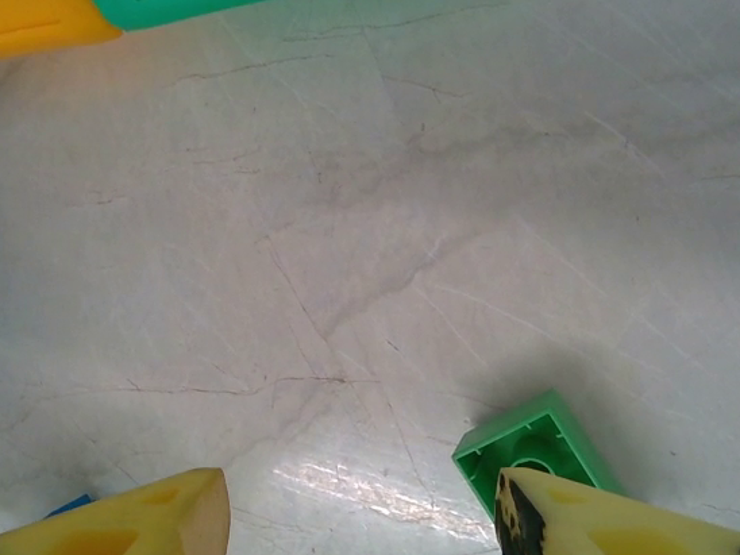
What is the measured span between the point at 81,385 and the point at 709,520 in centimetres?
24.2

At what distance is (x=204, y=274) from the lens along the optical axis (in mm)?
203

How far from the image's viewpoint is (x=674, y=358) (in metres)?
0.148

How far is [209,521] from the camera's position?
3.16 inches

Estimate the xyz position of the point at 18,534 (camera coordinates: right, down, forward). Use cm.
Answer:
(-4.6, 3.3, 6.6)

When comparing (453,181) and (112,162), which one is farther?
(112,162)

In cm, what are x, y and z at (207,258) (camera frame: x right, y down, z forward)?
(-6.3, -0.7, 20.3)

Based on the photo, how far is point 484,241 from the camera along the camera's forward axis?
0.539 ft

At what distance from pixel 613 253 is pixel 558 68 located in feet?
0.180

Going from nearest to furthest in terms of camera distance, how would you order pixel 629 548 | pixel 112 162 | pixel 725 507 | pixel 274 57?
pixel 629 548 < pixel 725 507 < pixel 274 57 < pixel 112 162

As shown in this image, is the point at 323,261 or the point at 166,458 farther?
the point at 166,458

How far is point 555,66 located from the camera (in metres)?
0.153

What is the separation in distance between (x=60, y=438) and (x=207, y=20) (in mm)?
196

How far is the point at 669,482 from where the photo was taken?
151 millimetres

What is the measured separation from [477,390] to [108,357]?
159 millimetres

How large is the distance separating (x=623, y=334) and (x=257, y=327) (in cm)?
12.3

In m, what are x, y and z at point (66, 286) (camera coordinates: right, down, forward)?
(-0.136, 0.004, 0.232)

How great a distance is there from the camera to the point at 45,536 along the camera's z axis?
6.5 centimetres

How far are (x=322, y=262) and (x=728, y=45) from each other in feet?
0.423

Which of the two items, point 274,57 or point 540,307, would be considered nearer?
point 540,307

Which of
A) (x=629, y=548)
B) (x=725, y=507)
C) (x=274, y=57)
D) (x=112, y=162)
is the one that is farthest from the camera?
(x=112, y=162)

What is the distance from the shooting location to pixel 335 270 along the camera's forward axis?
0.183m

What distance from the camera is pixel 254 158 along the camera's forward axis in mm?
191
